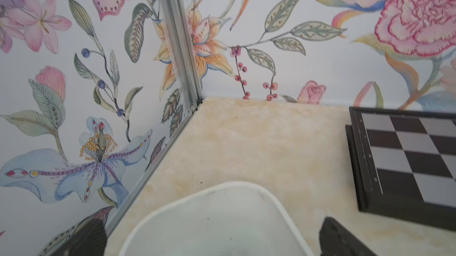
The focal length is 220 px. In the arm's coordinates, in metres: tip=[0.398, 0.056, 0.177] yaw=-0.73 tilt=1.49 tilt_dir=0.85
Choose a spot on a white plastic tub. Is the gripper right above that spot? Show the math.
White plastic tub: at (219, 250)
Going straight down, the gripper lands: below the picture
Error right in the picture ≈ -0.019 m
Error up in the picture ≈ 0.078 m
Picture right, in the arm's axes = (cos(yaw), sin(yaw)) = (cos(-0.73), sin(-0.73)) = (0.745, -0.667)
Picture up, in the arm's axes = (-sin(yaw), cos(yaw)) = (0.667, 0.745)
Move = error right * picture right + error up * picture up = -0.019 * (0.745, -0.667) + 0.078 * (0.667, 0.745) = (0.038, 0.071) m
Goal = tip + move = (0.398, 0.056) + (0.038, 0.071) = (0.436, 0.127) m
Length of the move = sqrt(0.038^2 + 0.071^2) = 0.081 m
Lined up (within 0.02 m)? 0.081 >= 0.02, so no
